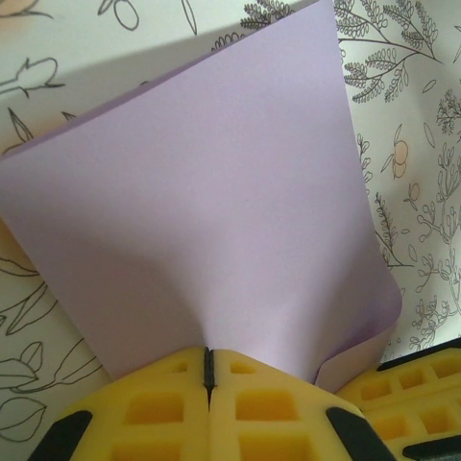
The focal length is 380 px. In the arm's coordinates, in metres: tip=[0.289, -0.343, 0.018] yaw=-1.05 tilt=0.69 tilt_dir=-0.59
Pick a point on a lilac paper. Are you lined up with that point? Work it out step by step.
Lilac paper: pixel (199, 215)
Going straight down, the gripper lands at: (203, 364)
Offset right in the image ~ -0.002 m
Offset up in the image ~ 0.039 m
Image right, in the arm's axes = (cos(yaw), sin(yaw)) = (cos(-1.05), sin(-1.05)) = (0.498, -0.867)
Image up, in the arm's axes = (-sin(yaw), cos(yaw)) = (0.867, 0.498)
Move = offset right * image right + offset up * image up = -0.002 * (0.498, -0.867) + 0.039 * (0.867, 0.498) = (0.033, 0.021) m
New position = tip + move = (0.289, -0.343) + (0.033, 0.021) = (0.322, -0.322) m
Distance to move = sqrt(0.033**2 + 0.021**2) = 0.039 m
Lined up (within 0.02 m)? 0.039 >= 0.02, so no
